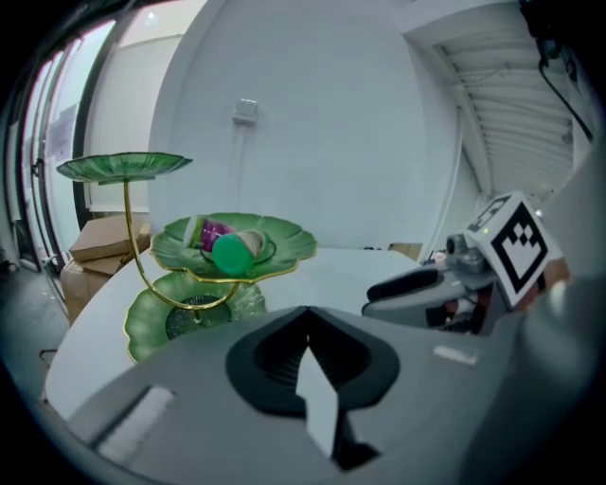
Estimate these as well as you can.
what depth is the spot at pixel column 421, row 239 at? 120.1 cm
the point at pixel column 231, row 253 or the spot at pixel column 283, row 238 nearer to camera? the point at pixel column 231, row 253
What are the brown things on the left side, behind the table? They are cardboard boxes.
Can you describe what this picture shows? A wide-angle view over a gripper shows a white table with a green, gold-rimmed tiered tray holding some small colourful items, while another gripper with a black-and-white marker is visible on the right.
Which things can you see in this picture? I can see a green tiered tray with a gold stand and a few small items on it, a white table, cardboard boxes, gripper parts, and a white block with a black-and-white marker.
